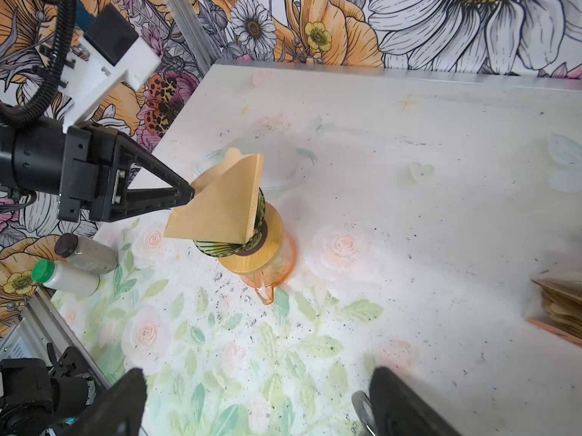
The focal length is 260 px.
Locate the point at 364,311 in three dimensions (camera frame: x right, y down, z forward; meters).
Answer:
(0.097, 0.121, 0.358)

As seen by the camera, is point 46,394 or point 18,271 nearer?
point 46,394

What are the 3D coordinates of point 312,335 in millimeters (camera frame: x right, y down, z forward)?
(28, 156, 359)

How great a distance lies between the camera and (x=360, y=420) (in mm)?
295

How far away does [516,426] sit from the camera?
0.280 m

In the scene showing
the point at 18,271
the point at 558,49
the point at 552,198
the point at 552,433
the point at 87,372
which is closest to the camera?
the point at 552,433

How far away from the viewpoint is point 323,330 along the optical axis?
0.358 meters

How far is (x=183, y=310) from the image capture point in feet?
1.382

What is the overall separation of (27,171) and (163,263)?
0.336 meters

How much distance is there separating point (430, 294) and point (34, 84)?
2.497ft

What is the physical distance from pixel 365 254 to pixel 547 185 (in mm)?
235

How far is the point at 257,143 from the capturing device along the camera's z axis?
54.8 cm

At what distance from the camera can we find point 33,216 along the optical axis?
19.49 inches

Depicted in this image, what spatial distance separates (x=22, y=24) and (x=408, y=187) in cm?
71.5

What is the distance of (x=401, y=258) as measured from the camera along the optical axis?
37.8cm

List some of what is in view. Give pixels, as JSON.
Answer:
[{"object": "green glass dripper", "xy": [214, 249]}, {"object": "orange carafe", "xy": [275, 266]}]

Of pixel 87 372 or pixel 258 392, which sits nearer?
pixel 258 392

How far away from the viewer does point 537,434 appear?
0.275 metres
